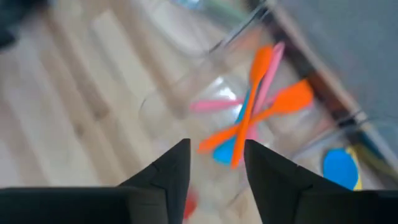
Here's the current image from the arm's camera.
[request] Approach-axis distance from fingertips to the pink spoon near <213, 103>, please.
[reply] Around 23.9cm to go.
